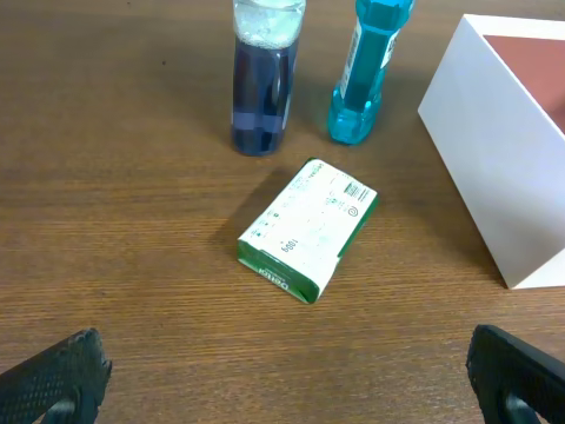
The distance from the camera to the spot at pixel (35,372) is 7.2 cm.
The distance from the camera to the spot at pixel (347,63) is 27.7 cm.
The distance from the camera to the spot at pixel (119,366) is 19.9 cm.
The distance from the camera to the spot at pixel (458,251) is 26.7 cm.
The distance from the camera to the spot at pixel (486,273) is 25.8 cm.
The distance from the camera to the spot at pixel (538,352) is 7.4 cm.
